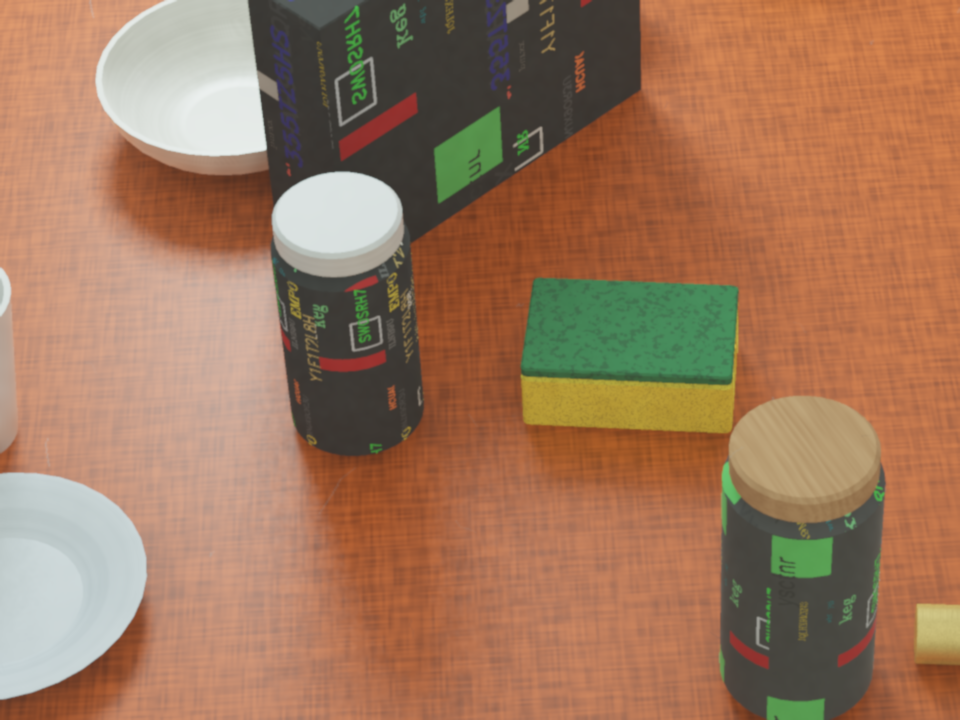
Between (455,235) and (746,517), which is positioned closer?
(746,517)

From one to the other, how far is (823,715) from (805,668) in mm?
35

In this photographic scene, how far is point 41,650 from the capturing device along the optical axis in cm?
136.4

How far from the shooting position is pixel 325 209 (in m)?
1.376

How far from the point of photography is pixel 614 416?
4.743 feet

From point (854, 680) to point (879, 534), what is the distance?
0.082 metres

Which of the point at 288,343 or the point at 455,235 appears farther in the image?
the point at 455,235

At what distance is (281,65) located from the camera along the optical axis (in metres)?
1.465

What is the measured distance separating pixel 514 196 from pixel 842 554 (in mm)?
405

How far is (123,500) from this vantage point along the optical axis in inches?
56.49

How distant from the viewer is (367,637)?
4.479ft

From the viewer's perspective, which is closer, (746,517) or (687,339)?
(746,517)

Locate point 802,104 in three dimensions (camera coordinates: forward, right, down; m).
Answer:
(1.624, 0.176, -0.139)

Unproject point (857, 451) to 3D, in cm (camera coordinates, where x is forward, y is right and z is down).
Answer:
(123.2, 15.6, 3.8)

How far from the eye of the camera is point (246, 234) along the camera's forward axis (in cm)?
156.9

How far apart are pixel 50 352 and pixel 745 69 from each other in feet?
1.376

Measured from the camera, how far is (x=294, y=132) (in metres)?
1.491
